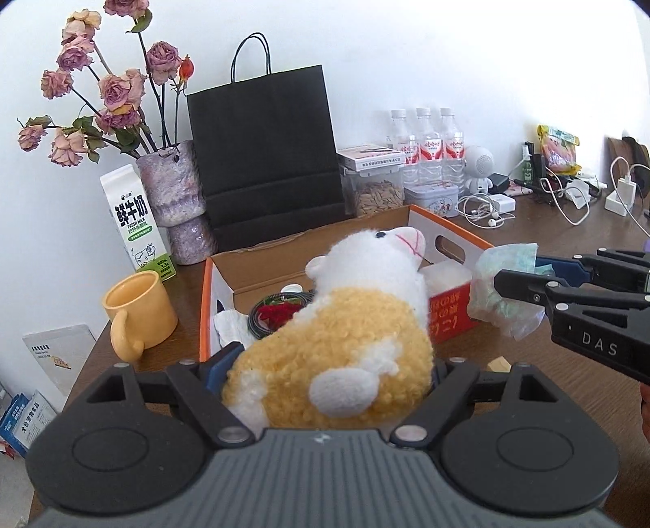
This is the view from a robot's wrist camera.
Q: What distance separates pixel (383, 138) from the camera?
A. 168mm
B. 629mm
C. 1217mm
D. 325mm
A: B
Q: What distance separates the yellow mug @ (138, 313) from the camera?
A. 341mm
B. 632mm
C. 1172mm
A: A
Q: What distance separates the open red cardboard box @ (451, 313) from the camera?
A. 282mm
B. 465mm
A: A
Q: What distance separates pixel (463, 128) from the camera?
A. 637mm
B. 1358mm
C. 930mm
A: A
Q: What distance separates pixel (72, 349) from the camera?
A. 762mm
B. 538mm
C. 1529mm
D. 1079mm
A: A
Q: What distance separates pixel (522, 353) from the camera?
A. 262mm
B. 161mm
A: A
